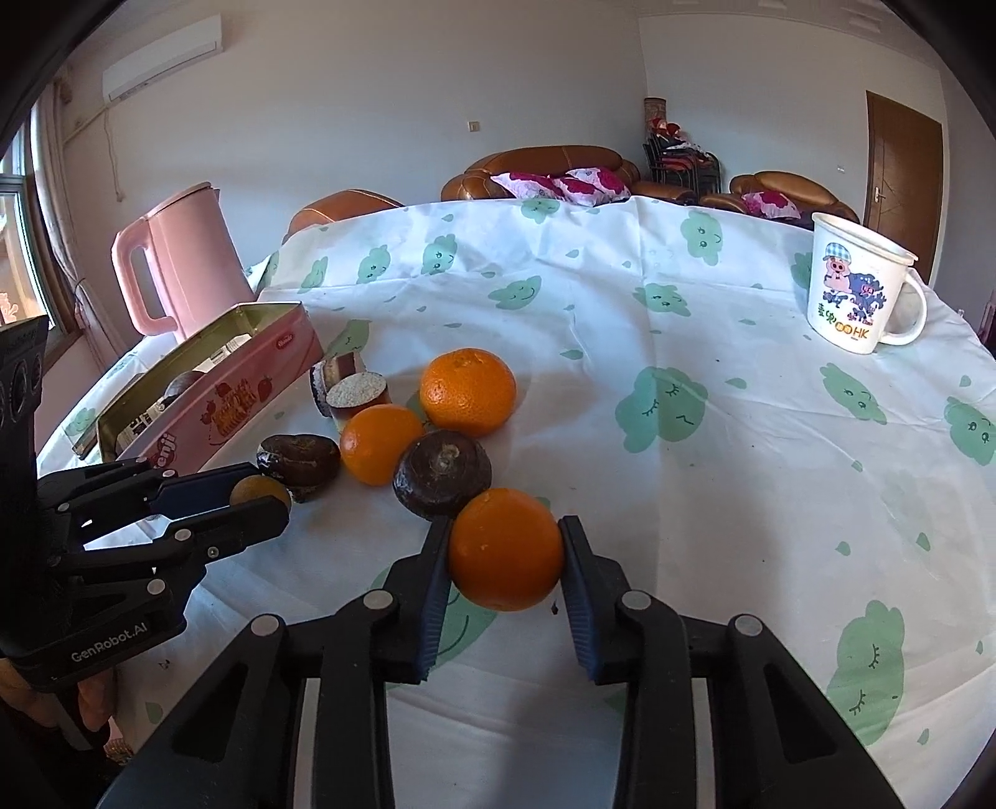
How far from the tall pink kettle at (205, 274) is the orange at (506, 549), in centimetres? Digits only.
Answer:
53.1
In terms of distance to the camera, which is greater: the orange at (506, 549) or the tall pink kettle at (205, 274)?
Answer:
tall pink kettle
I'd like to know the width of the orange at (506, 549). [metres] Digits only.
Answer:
0.032
